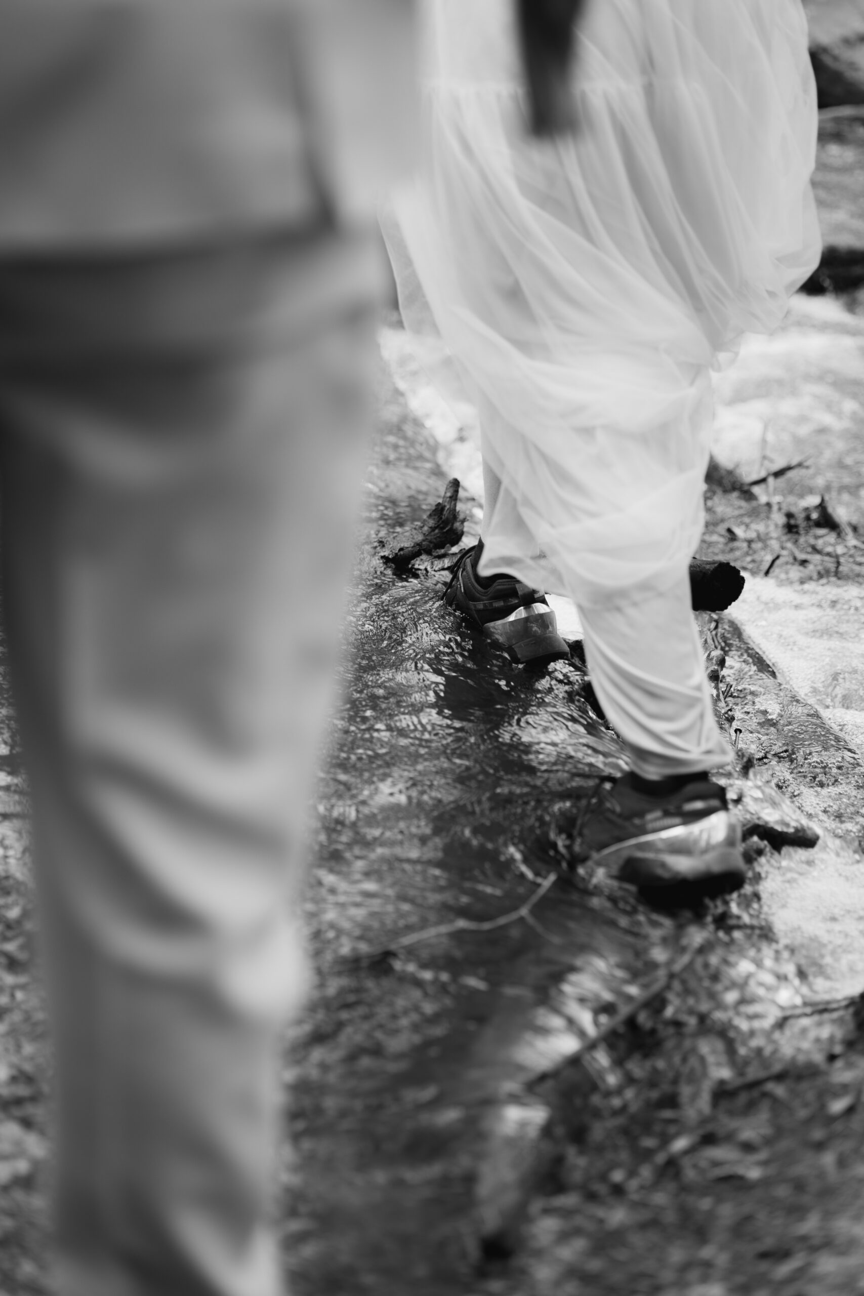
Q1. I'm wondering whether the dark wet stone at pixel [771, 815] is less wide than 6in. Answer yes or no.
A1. yes

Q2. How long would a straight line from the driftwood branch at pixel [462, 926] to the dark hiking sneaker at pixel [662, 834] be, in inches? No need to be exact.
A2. roughly 11in

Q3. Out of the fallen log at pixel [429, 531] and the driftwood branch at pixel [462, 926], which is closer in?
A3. the driftwood branch

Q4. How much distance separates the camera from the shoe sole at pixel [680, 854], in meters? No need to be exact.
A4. roughly 2.46m

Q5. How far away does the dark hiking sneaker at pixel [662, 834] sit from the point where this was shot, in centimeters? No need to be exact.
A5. roughly 250cm

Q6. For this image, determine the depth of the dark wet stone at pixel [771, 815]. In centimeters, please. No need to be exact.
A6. roughly 266cm

